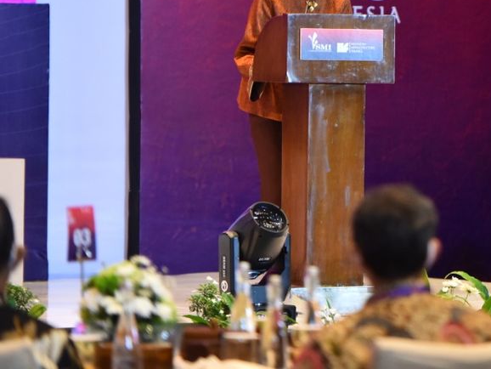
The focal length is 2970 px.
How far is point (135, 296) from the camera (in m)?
5.697
